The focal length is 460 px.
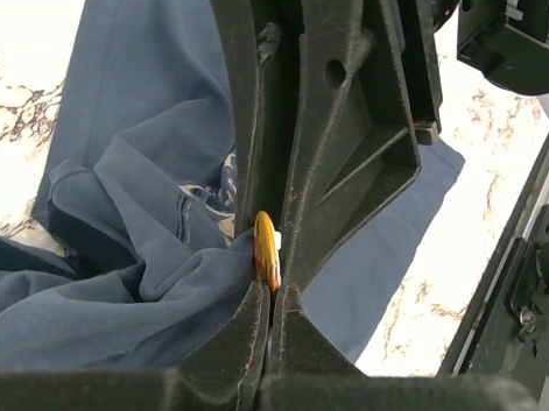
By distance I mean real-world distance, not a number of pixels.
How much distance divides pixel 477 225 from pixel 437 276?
0.105 m

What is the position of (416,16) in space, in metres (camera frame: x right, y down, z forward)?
(0.049, -0.065, 0.159)

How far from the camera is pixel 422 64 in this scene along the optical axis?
0.171 m

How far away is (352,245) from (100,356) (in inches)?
10.40

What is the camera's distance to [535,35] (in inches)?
8.17

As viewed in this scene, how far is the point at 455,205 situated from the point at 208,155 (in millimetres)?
304

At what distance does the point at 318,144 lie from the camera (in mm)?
155

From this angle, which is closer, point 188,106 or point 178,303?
point 178,303

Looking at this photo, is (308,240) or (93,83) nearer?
(308,240)

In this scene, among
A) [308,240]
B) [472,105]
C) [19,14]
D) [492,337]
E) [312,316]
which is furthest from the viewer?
[472,105]

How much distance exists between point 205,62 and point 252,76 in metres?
0.199

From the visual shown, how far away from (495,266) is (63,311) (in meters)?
0.488

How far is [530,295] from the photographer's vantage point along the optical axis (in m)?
0.529

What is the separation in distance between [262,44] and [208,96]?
0.181 metres

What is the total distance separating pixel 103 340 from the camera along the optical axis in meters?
0.171

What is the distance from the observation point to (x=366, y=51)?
15.3 cm

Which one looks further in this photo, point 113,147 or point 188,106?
point 188,106

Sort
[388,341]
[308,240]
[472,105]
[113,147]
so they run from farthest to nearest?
[472,105] → [388,341] → [113,147] → [308,240]

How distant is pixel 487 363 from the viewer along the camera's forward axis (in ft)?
1.538

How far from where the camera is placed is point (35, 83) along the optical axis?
0.960 feet

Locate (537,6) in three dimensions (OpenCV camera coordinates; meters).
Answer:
(0.117, -0.089, 0.201)

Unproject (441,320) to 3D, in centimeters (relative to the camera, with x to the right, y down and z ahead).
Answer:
(16.7, 11.6, 44.3)

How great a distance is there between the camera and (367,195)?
187 millimetres
